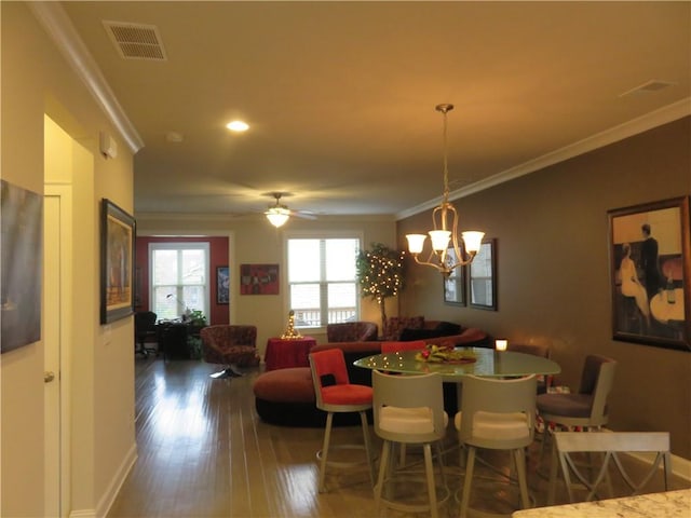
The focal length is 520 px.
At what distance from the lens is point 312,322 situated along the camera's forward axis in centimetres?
982

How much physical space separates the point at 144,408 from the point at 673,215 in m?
5.62

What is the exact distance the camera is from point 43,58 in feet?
7.19

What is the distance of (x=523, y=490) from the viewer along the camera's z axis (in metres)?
2.95

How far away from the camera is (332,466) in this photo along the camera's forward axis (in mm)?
4055

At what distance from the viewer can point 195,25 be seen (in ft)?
7.81

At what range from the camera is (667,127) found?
380cm

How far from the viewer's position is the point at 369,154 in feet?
16.3

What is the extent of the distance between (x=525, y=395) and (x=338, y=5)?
2.23 meters

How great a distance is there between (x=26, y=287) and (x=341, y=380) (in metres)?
2.67

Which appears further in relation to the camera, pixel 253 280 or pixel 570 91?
pixel 253 280

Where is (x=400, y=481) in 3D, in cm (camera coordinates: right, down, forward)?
(39, 161, 374)

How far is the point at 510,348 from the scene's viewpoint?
4688 mm

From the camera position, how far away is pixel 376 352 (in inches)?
194

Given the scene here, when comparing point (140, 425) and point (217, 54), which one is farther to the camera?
point (140, 425)

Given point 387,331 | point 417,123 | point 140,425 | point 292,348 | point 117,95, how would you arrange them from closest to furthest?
1. point 117,95
2. point 417,123
3. point 140,425
4. point 292,348
5. point 387,331

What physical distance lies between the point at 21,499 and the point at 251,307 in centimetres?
763

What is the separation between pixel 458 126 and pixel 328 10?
6.73 ft

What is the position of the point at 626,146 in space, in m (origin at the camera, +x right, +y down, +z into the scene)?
(2.29, -0.92, 4.20)

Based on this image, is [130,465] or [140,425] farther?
[140,425]

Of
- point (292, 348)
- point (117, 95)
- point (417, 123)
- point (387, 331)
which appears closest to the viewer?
point (117, 95)

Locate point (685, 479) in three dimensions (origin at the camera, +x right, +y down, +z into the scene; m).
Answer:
(2.40, 1.56, 3.64)

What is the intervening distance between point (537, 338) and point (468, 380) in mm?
2786
